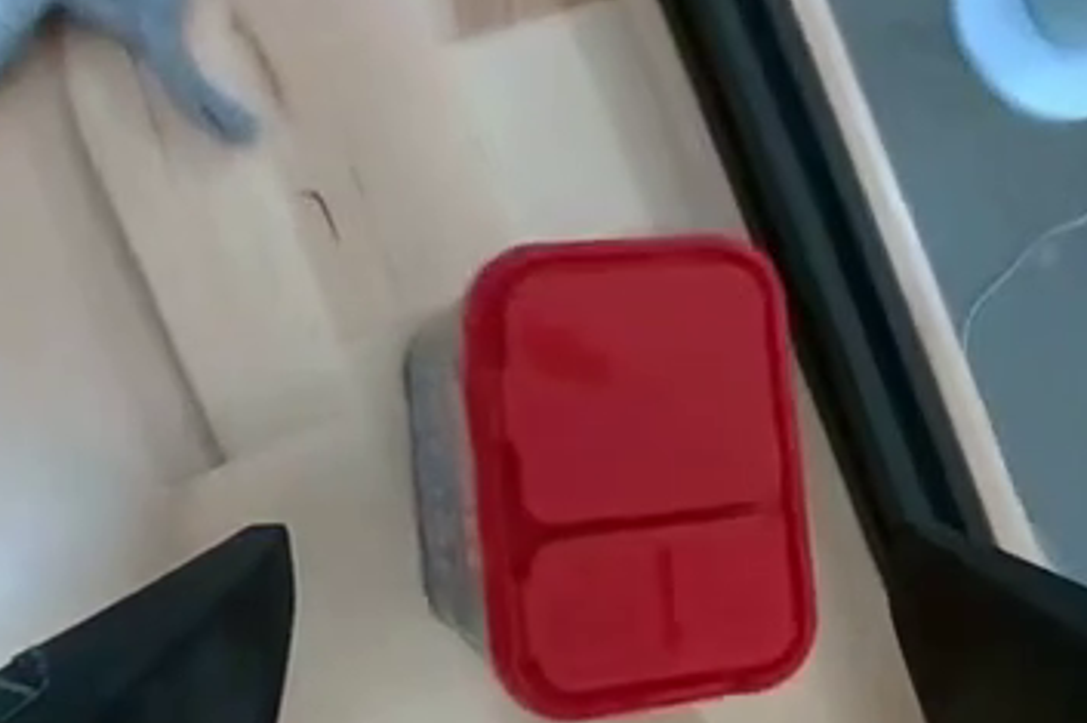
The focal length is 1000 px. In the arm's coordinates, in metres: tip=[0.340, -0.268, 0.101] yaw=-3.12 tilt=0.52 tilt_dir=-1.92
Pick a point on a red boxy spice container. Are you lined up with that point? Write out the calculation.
Red boxy spice container: at (638, 475)
Where the gripper would land: (561, 566)
Gap right in the picture ≈ 0.011 m
Gap up in the picture ≈ 0.012 m
Picture right, in the arm's axes = (cos(yaw), sin(yaw)) = (cos(-3.12), sin(-3.12)) = (-1.000, -0.022)
Picture up, in the arm's axes = (-sin(yaw), cos(yaw)) = (0.022, -1.000)
Move = gap right * picture right + gap up * picture up = 0.011 * (-1.000, -0.022) + 0.012 * (0.022, -1.000) = (-0.011, -0.012) m
Target = tip + move = (0.340, -0.268) + (-0.011, -0.012) = (0.329, -0.280) m
Distance to move = sqrt((-0.011)^2 + (-0.012)^2) = 0.016 m
Lined up (within 0.02 m)? 0.016 < 0.02, so yes
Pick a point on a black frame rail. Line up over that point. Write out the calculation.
Black frame rail: at (777, 198)
Where the gripper would land: (561, 566)
Gap right in the picture ≈ 0.069 m
Gap up in the picture ≈ 0.081 m
Picture right, in the arm's axes = (cos(yaw), sin(yaw)) = (cos(-3.12), sin(-3.12)) = (-1.000, -0.022)
Picture up, in the arm's axes = (-sin(yaw), cos(yaw)) = (0.022, -1.000)
Move = gap right * picture right + gap up * picture up = 0.069 * (-1.000, -0.022) + 0.081 * (0.022, -1.000) = (-0.067, -0.083) m
Target = tip + move = (0.340, -0.268) + (-0.067, -0.083) = (0.273, -0.351) m
Distance to move = sqrt((-0.067)^2 + (-0.083)^2) = 0.107 m
Lined up before moving (within 0.02 m)? 0.107 >= 0.02, so no
